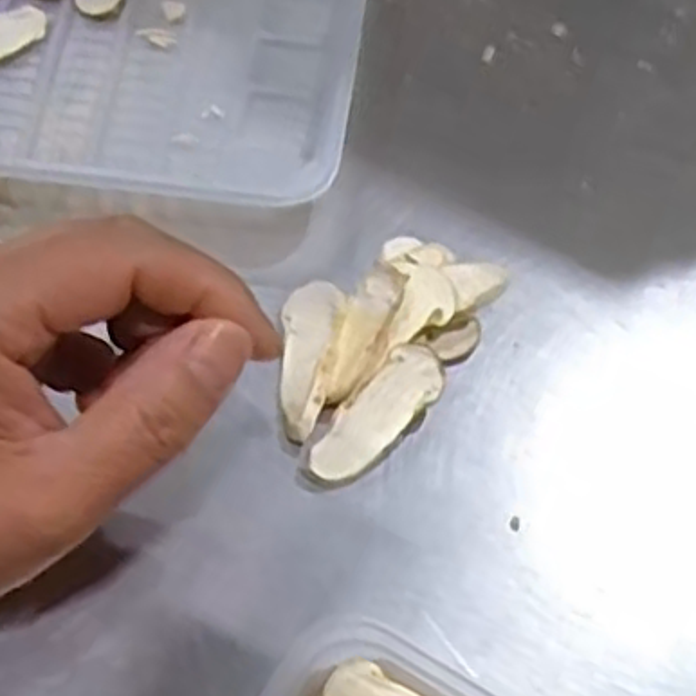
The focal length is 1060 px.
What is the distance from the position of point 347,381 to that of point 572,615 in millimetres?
101

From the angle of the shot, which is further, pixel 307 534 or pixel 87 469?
pixel 307 534

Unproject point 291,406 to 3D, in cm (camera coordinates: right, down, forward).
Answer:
(-1.9, 1.9, 34.4)

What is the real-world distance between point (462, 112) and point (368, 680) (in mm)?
229

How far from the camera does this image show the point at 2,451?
237mm

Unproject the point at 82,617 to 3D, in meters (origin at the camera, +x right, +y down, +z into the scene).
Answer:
(-0.082, 0.083, 0.316)

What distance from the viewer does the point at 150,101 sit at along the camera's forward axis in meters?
0.409

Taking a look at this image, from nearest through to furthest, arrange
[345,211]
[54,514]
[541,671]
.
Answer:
[54,514]
[541,671]
[345,211]

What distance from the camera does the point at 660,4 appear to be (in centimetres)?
44.9

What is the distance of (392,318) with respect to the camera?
34.6 cm

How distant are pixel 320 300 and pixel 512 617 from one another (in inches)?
4.74

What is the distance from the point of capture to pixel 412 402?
34.1 cm

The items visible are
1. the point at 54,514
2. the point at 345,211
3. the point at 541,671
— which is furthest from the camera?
the point at 345,211

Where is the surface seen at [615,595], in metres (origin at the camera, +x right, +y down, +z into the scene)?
(0.082, 0.077, 0.327)

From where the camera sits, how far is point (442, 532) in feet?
1.094

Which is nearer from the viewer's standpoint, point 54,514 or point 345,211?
point 54,514

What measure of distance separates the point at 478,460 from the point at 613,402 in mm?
51

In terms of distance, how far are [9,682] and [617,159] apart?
0.285m

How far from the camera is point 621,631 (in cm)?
32.1

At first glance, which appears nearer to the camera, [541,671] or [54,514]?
[54,514]

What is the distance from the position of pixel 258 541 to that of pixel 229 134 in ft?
0.527

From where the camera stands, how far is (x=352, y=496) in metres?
0.335

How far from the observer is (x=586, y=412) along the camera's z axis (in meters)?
0.358
